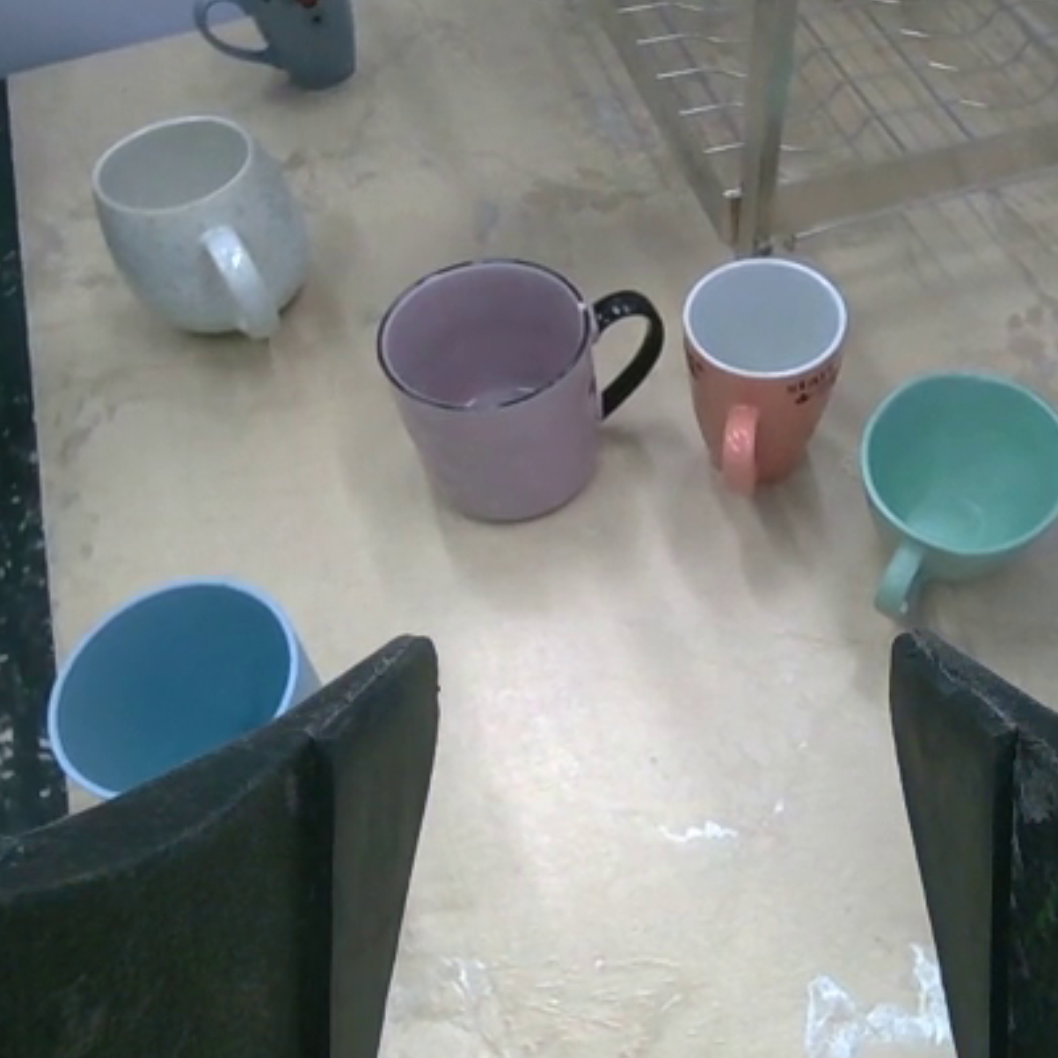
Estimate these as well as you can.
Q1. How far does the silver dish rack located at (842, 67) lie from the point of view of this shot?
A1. About 685 millimeters

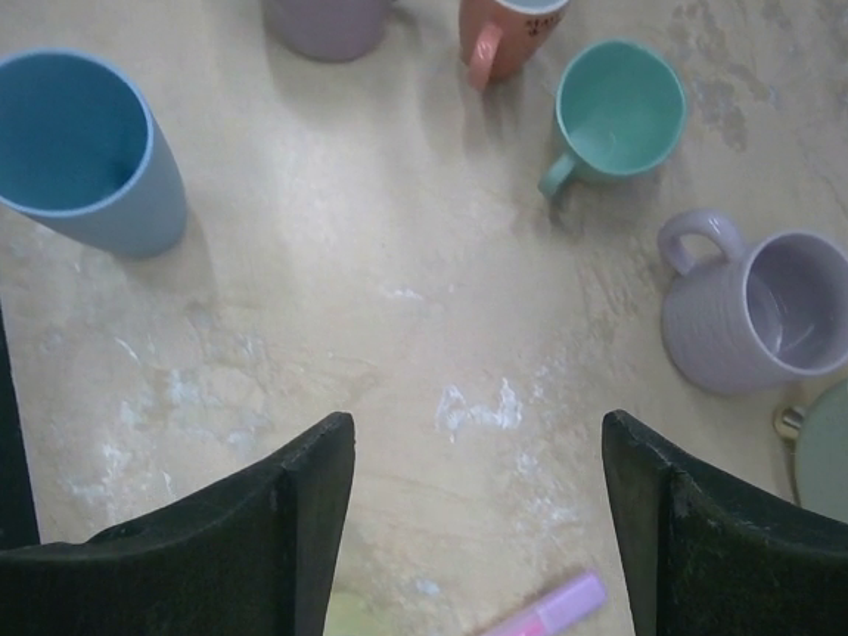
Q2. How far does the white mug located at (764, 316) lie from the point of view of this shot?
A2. About 412 millimeters

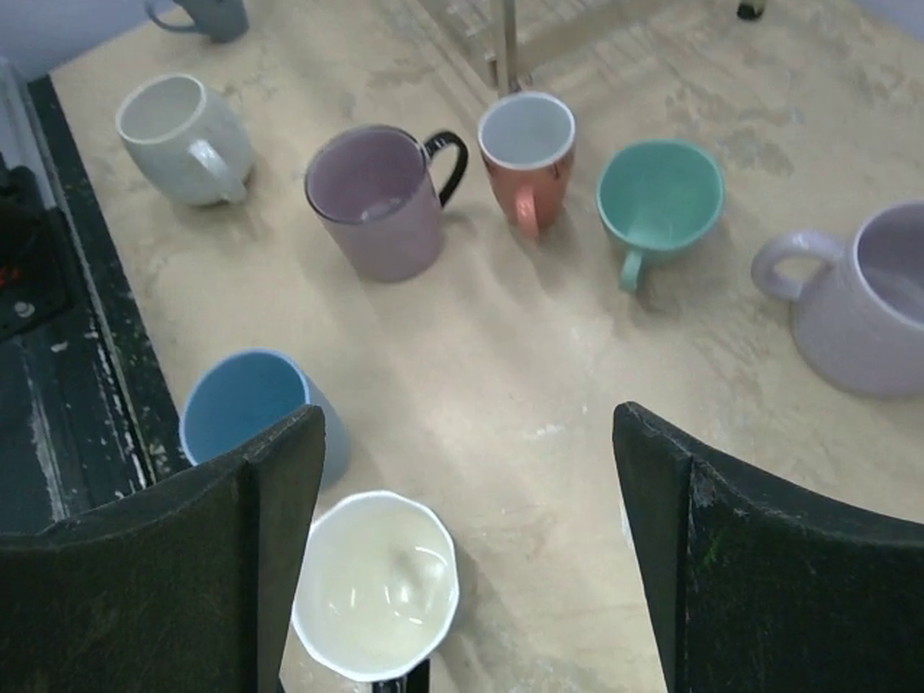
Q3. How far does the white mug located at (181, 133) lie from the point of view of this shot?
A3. About 449 millimeters

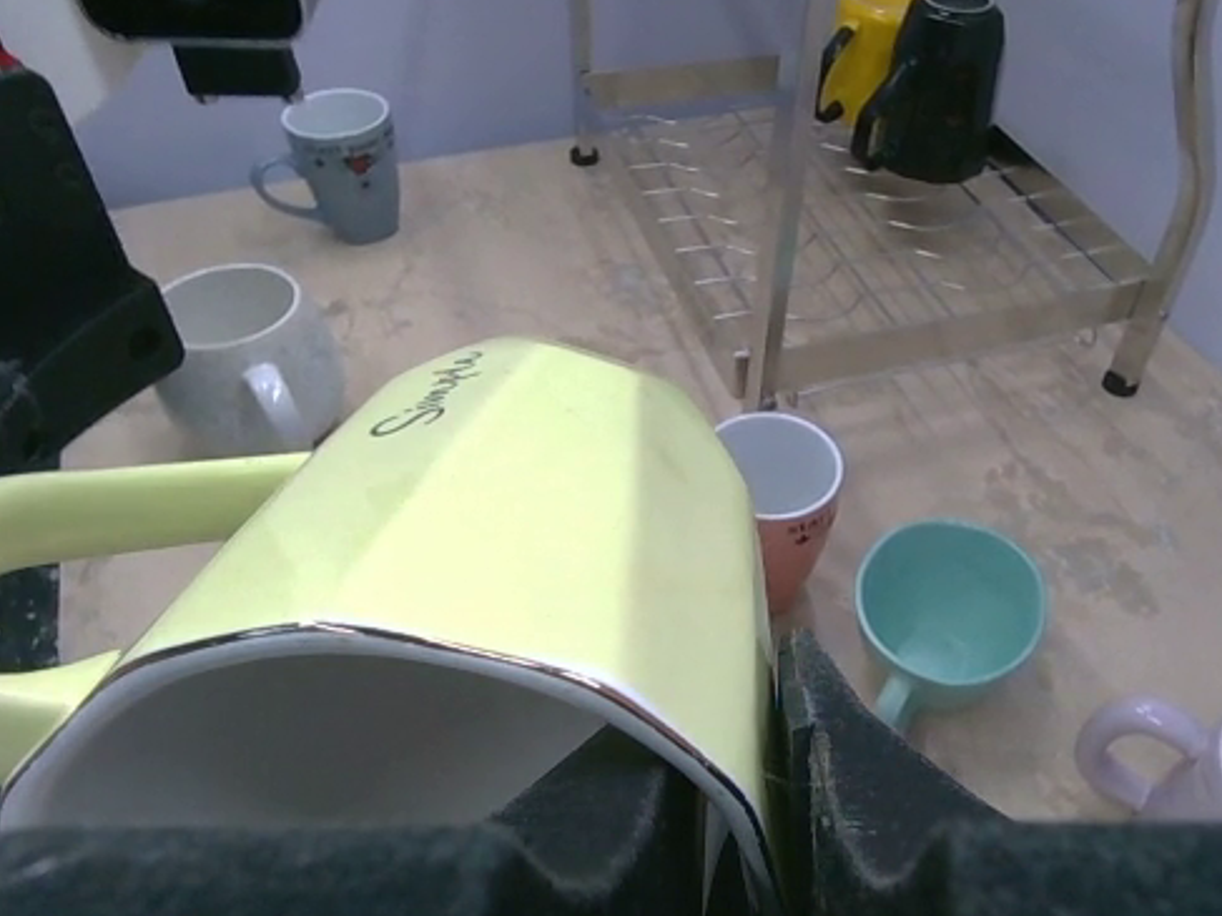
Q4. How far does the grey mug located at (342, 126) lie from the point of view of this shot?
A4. About 677 millimeters

